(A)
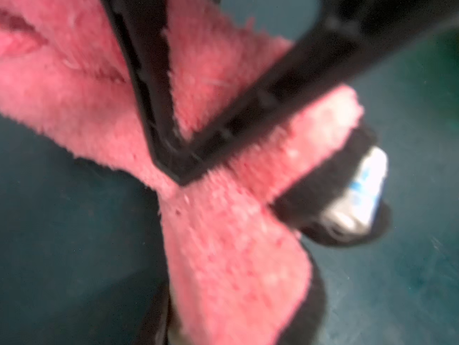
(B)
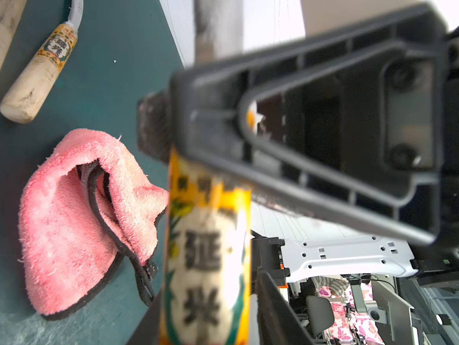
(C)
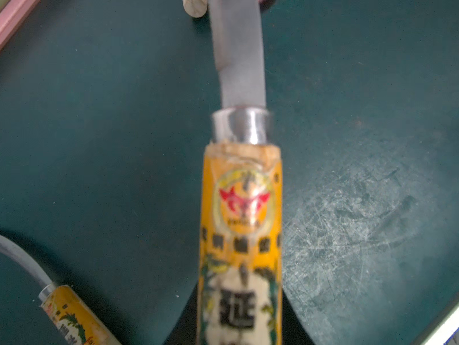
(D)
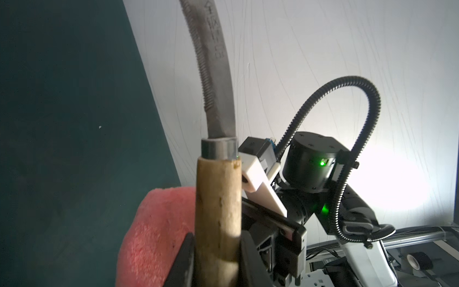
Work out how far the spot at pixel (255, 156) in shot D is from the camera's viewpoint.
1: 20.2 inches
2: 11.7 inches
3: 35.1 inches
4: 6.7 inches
4
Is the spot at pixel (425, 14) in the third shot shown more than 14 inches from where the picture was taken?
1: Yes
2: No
2
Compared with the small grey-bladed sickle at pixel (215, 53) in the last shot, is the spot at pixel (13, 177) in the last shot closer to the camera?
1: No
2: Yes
1
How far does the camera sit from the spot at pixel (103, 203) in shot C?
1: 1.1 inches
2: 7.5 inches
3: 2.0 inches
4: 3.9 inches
2
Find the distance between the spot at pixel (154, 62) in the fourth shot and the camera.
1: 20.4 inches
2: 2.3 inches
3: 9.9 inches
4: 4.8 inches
1
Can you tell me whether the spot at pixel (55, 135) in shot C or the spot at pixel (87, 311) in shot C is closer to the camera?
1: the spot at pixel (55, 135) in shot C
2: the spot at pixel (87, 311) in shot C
2
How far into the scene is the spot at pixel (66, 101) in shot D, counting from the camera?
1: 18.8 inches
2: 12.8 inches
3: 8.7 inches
3
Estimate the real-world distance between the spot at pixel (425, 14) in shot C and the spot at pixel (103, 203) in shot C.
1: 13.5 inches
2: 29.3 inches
1
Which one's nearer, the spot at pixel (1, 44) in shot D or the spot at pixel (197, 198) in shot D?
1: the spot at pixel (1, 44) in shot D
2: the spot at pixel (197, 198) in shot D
2
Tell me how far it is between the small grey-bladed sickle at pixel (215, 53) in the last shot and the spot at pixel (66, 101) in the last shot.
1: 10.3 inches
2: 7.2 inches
1
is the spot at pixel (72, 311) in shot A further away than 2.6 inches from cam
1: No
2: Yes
2
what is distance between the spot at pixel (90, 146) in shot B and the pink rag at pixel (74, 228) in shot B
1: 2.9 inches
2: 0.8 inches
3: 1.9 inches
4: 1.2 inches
1
